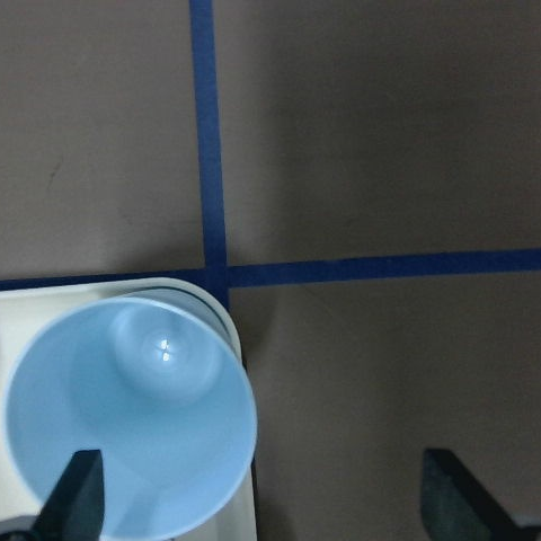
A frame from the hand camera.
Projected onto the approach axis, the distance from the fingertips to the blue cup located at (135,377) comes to 0.081 metres.
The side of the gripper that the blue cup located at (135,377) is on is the left.
